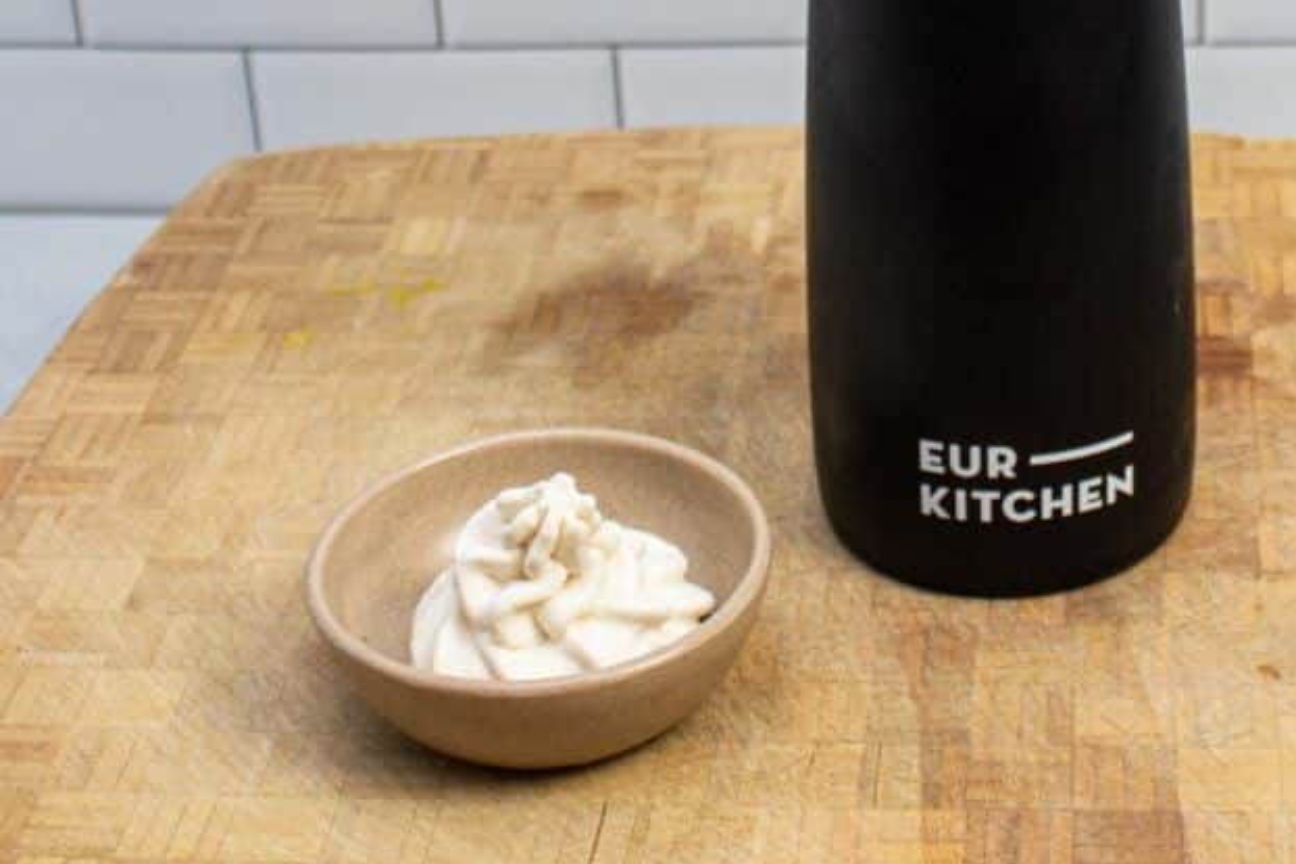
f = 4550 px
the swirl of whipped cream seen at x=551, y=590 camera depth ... 88.5 cm.
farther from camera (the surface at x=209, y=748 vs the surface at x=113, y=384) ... The surface at x=113, y=384.
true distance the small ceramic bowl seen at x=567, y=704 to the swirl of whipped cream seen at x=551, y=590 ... 3.0 cm.
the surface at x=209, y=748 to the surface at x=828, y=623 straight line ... 12.9 cm.
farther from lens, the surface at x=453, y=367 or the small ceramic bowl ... The surface at x=453, y=367.
